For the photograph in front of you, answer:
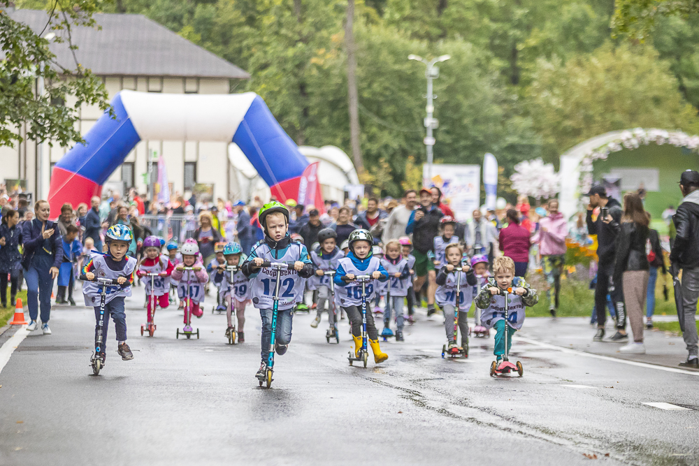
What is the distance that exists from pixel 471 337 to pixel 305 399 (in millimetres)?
6822

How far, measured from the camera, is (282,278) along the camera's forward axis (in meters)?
10.1

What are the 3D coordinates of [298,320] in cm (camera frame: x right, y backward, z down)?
(-85, -1789, 145)

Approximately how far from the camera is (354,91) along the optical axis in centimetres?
4988

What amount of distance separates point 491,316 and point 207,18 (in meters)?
58.3

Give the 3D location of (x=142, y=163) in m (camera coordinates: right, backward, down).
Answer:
(-10.22, -53.44, -3.43)

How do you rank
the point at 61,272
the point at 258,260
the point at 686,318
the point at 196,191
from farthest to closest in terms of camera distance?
the point at 196,191, the point at 61,272, the point at 686,318, the point at 258,260

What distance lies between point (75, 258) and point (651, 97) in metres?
42.1

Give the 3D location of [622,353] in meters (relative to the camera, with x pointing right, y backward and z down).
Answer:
(3.39, -13.41, 1.50)

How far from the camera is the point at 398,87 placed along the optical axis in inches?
2275

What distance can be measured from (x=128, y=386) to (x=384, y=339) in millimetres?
5678

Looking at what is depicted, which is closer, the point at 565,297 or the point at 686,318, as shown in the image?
the point at 686,318

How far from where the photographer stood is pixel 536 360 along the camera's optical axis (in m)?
12.6

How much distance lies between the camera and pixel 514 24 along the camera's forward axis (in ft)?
228

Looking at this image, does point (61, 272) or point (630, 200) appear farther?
point (61, 272)

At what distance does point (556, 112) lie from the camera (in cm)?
5850

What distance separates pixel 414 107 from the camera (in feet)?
189

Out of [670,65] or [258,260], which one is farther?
[670,65]

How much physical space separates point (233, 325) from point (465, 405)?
572 cm

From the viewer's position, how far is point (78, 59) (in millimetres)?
53312

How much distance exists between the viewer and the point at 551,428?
307 inches

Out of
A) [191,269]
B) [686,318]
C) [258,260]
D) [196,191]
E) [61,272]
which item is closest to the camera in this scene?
[258,260]

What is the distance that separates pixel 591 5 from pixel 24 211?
51.8m
